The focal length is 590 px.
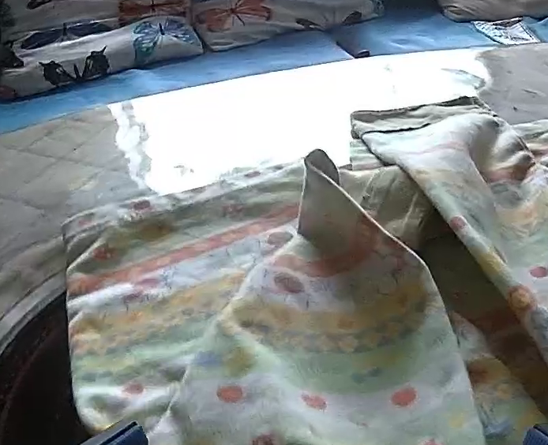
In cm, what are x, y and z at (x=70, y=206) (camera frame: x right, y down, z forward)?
(-13.4, -1.3, 37.1)

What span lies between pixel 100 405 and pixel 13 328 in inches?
3.42

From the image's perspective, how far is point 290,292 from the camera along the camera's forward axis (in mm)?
259

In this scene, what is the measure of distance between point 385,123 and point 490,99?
0.107 meters

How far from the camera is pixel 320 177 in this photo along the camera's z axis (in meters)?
0.268

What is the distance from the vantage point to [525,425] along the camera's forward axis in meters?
0.187

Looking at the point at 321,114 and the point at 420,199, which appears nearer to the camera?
the point at 420,199

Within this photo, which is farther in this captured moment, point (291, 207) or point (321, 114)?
point (321, 114)

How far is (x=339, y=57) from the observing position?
150.4cm

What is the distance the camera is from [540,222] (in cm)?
29.7

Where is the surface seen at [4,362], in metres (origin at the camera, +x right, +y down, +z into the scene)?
(-0.135, 0.065, 0.264)

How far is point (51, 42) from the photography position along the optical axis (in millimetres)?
1591

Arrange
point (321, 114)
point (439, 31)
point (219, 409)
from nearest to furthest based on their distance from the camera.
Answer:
point (219, 409) < point (321, 114) < point (439, 31)

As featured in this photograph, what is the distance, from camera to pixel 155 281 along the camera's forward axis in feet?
0.989

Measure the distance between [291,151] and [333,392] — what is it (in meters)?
0.219

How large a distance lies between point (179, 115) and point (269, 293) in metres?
0.258

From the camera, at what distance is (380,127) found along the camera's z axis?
0.410 m

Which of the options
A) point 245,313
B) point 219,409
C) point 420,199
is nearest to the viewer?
point 219,409

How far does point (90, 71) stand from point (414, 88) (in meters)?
1.283

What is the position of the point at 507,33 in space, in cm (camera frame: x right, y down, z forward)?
(68.4, -58.6, 161.4)

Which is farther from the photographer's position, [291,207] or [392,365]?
[291,207]

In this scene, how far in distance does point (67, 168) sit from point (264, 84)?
0.186m

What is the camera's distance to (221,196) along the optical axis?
0.351m
